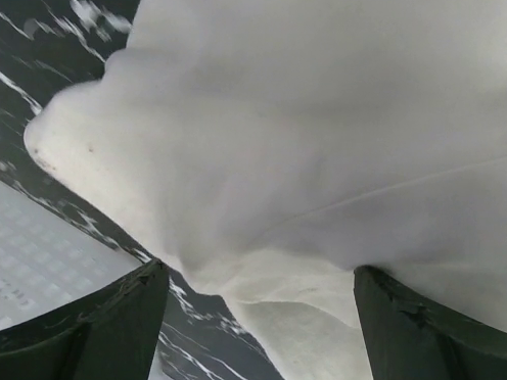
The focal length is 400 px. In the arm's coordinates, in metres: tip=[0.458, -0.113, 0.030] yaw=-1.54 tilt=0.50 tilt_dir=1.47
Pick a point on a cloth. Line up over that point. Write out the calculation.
Cloth: at (292, 127)
Going straight down, the gripper lands at: (265, 262)
Error right in the picture ≈ 0.003 m
Error up in the picture ≈ 0.054 m
Picture right, in the arm's axes = (cos(yaw), sin(yaw)) = (cos(-1.54), sin(-1.54)) = (0.031, -1.000)
Picture up, in the arm's axes = (-sin(yaw), cos(yaw)) = (1.000, 0.031)
Move = error right · picture right + error up · picture up = 0.003 · (0.031, -1.000) + 0.054 · (1.000, 0.031) = (0.054, -0.001) m
New position = tip + move = (0.458, -0.113) + (0.054, -0.001) = (0.512, -0.114) m
Distance to move = √(0.054² + (-0.001)²) = 0.054 m
Lined up before moving (within 0.02 m)? 0.054 ≥ 0.02, so no
